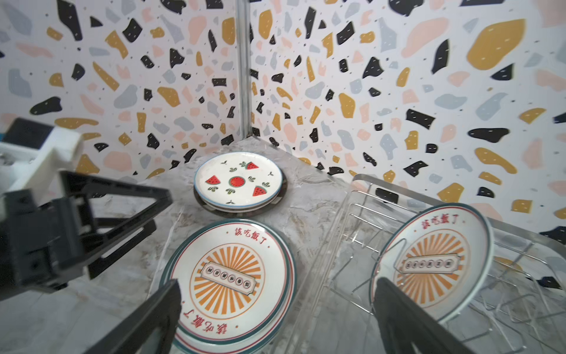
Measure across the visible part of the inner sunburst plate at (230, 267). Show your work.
Real size ≈ 17.9 cm
Edges: (209, 225), (250, 336)
Apparent size = sqrt((250 - 209)^2 + (336 - 225)^2) = 118 px
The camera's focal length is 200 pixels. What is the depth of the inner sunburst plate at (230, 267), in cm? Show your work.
Depth = focal length * real size / apparent size = 200 * 17.9 / 118 = 30.3 cm
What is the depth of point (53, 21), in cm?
36.0
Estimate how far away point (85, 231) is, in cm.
14.3
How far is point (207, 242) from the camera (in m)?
0.345
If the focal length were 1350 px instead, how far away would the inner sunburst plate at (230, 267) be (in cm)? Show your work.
Depth = focal length * real size / apparent size = 1350 * 17.9 / 118 = 204.8 cm
